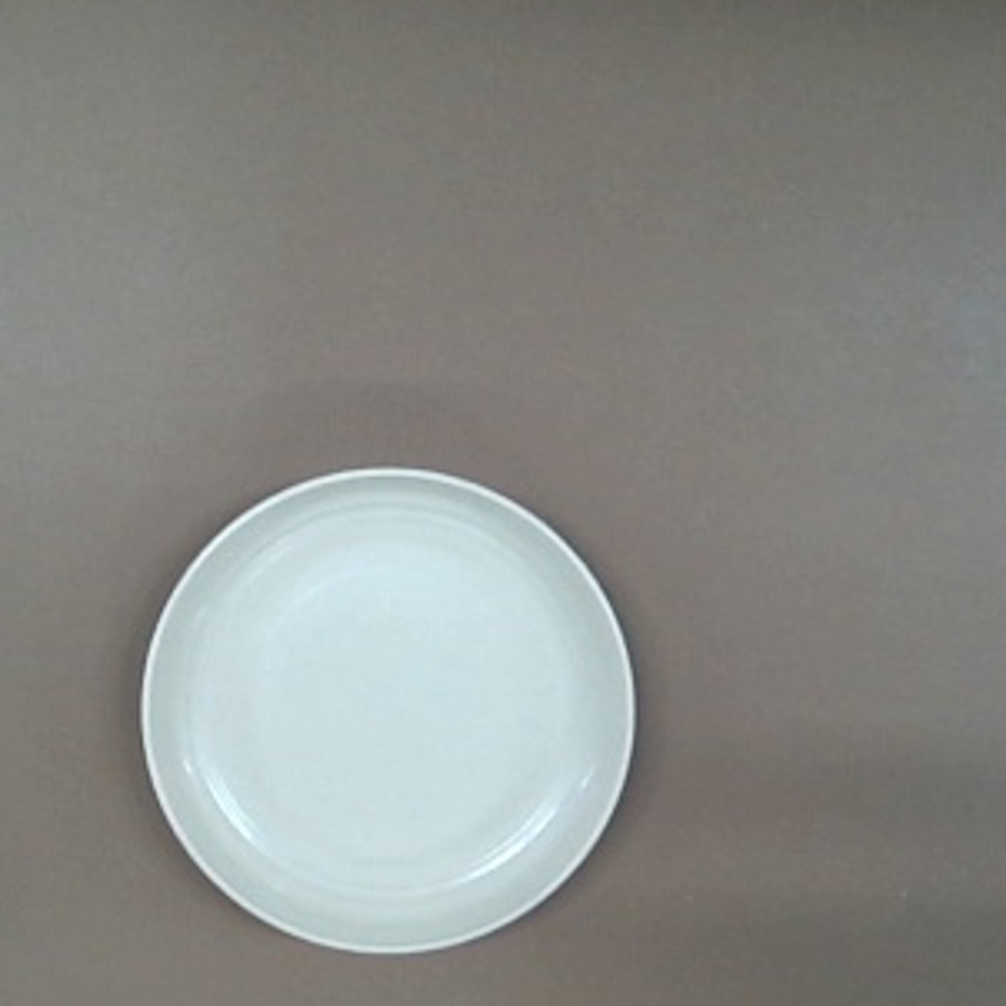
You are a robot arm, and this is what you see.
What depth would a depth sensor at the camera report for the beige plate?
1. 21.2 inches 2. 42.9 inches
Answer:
1. 21.2 inches
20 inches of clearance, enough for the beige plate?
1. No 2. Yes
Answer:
2. Yes
